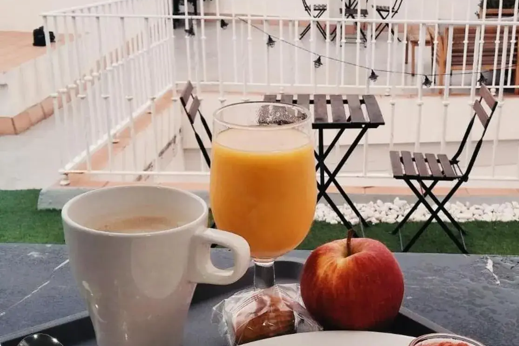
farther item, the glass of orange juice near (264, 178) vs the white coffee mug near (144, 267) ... The glass of orange juice.
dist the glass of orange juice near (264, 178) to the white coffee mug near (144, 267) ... 10.9 cm.
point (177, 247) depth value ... 44.3 cm.
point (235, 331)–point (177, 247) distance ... 7.5 cm.
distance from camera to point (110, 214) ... 48.5 cm.
